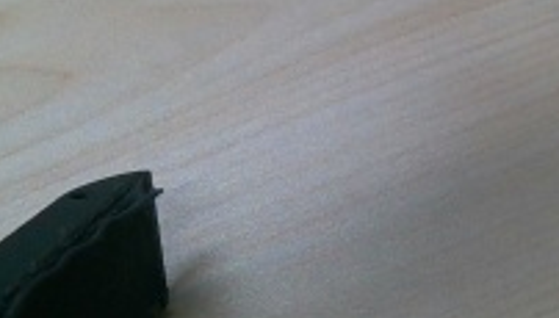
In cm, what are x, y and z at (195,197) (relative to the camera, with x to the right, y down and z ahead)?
(-1.5, 0.7, 11.4)

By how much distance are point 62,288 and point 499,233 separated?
0.229 feet

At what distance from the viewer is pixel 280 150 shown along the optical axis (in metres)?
0.116

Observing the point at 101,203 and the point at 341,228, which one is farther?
the point at 341,228

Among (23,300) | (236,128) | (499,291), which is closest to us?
(23,300)

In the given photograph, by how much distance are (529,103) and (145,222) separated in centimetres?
7.5

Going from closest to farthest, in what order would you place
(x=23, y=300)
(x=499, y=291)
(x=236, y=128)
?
(x=23, y=300) → (x=499, y=291) → (x=236, y=128)

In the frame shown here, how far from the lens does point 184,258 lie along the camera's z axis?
0.109m

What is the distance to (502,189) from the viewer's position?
0.106m

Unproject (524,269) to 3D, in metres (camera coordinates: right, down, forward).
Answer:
(0.042, 0.019, 0.098)

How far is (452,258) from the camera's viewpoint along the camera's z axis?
0.101 metres

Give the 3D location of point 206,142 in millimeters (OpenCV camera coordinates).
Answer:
(-13, -3, 119)

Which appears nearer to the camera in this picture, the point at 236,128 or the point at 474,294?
the point at 474,294

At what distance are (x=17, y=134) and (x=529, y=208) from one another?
0.098 meters

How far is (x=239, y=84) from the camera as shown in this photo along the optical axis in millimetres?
124

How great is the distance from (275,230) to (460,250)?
0.108ft

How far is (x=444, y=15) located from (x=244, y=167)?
54 millimetres

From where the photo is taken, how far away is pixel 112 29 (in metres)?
0.136

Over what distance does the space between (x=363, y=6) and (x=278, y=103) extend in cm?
3.0

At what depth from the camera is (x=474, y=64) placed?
11.9 centimetres

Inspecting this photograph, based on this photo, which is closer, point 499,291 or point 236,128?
point 499,291

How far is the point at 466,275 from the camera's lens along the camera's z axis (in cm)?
9.9

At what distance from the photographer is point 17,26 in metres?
0.139
